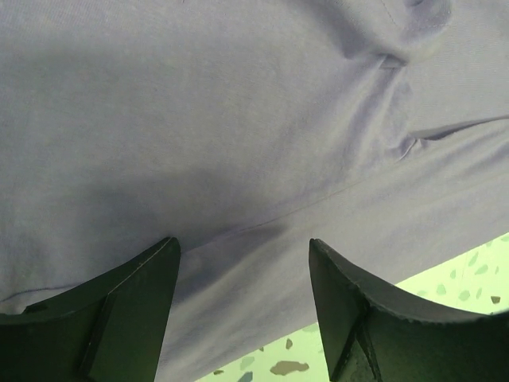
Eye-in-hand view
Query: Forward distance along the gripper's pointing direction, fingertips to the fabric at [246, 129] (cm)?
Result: 4.2 centimeters more.
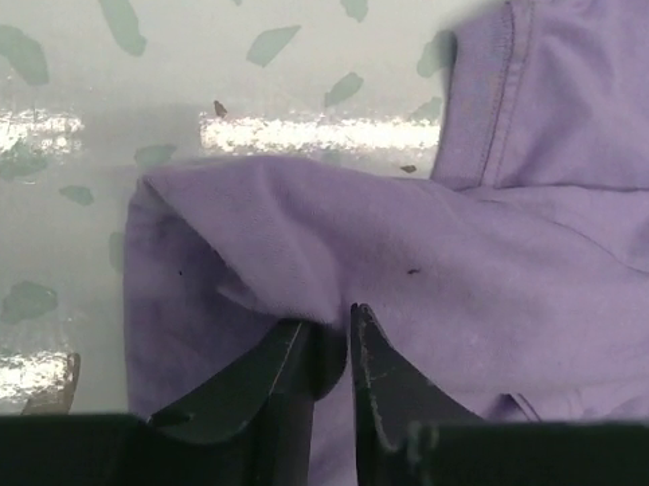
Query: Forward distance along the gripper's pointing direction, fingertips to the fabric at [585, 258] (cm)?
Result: 3.4 centimeters more.
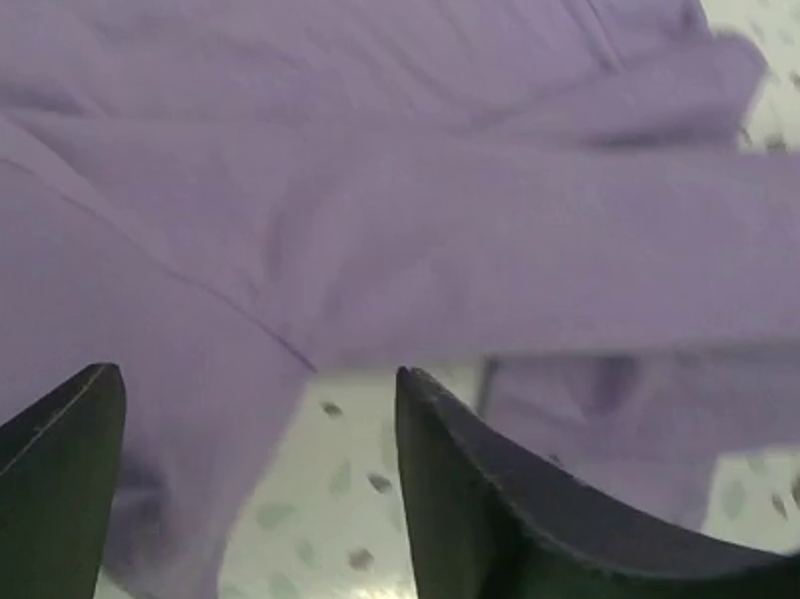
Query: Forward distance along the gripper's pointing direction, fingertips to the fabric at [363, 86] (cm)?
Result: 21.9 centimeters more.
